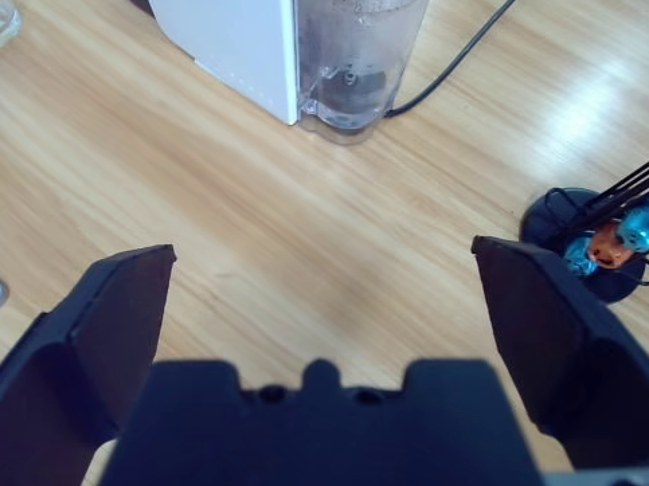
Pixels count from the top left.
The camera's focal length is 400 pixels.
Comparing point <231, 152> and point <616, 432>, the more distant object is point <231, 152>.
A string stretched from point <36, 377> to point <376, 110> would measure 34.1 cm.
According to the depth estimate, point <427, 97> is 41.5 cm from the camera.
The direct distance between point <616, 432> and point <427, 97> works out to 39.6 cm.
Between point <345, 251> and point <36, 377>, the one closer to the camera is point <36, 377>.
